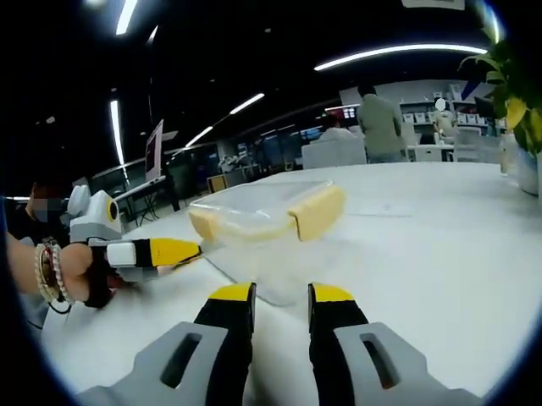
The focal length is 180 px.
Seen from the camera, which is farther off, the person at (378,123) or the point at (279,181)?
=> person at (378,123)
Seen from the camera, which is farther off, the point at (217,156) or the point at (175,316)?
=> point at (217,156)
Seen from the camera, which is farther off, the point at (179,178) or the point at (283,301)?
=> point at (179,178)
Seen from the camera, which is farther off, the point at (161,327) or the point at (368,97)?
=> point at (368,97)
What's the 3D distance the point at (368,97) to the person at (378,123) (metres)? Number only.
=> 0.36
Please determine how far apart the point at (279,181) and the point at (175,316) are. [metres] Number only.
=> 0.70
